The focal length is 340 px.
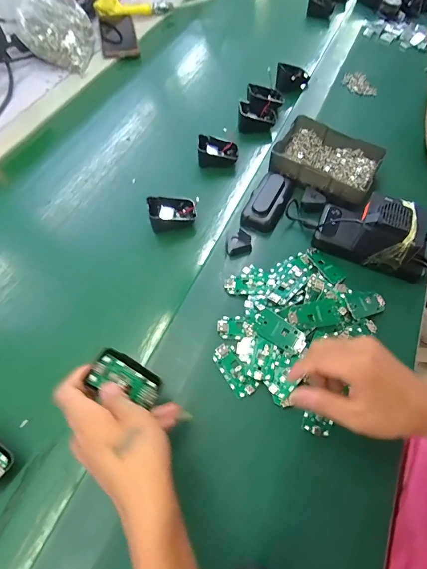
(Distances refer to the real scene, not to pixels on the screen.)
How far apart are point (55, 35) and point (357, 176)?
0.656 m

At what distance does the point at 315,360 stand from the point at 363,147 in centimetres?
42.0

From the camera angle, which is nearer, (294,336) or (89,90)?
(294,336)

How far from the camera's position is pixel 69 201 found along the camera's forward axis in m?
0.560

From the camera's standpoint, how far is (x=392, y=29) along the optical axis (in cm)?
80.1

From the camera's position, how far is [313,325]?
0.392 meters

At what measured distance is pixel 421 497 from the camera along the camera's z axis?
1.156ft

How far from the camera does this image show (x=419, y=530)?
1.118 feet

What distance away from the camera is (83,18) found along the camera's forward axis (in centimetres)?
72.3

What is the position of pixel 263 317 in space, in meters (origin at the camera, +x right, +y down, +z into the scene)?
(0.061, 0.040, 0.395)

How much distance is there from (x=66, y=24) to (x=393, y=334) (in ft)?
2.750

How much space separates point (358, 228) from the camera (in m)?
0.427

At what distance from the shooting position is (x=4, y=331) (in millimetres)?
645

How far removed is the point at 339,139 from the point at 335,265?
0.243 metres

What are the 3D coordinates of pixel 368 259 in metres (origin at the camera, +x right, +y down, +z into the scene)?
(0.215, -0.034, 0.447)

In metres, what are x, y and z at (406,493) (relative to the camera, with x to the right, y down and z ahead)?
(0.219, 0.236, 0.358)

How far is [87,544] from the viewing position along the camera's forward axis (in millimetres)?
324

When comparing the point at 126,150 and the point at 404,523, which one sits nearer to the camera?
the point at 404,523

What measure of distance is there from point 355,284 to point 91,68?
2.279 ft

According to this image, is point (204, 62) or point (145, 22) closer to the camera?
point (204, 62)

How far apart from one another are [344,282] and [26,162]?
2.050 ft

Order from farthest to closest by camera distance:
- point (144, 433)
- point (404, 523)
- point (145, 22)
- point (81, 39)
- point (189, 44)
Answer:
point (189, 44) → point (145, 22) → point (81, 39) → point (404, 523) → point (144, 433)

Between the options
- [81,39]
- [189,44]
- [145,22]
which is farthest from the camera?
[189,44]
